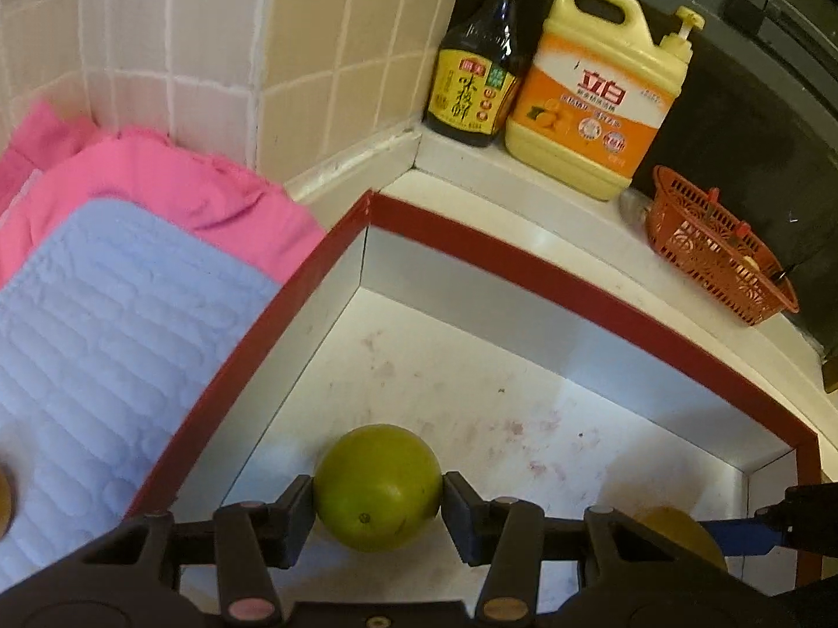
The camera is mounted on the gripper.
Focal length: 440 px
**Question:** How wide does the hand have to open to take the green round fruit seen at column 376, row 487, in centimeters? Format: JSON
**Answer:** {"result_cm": 4.3}

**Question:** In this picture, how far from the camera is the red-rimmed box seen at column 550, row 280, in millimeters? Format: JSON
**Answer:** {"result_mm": 189}

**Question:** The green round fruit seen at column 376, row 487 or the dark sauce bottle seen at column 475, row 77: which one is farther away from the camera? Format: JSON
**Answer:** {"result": "dark sauce bottle"}

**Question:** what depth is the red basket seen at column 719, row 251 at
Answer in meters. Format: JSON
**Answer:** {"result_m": 0.311}

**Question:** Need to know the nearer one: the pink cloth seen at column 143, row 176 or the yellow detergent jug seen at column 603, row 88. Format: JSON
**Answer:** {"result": "pink cloth"}

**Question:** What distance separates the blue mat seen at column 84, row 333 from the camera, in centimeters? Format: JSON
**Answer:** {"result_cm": 20.5}

